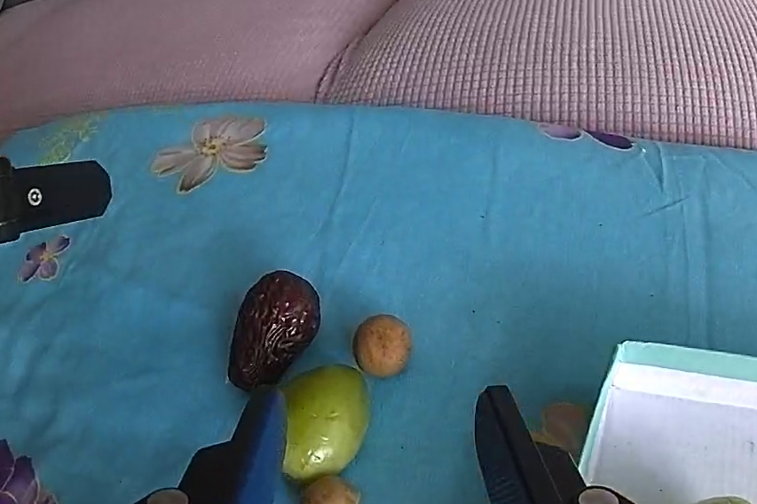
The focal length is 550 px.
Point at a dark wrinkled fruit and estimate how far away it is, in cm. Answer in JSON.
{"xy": [277, 321], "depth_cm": 23.3}
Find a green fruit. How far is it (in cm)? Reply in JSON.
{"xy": [326, 401], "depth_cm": 19.9}
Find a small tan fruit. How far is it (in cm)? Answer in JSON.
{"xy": [331, 501], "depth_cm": 18.0}
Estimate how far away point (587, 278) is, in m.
0.24
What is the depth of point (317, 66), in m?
0.49
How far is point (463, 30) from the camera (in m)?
0.43
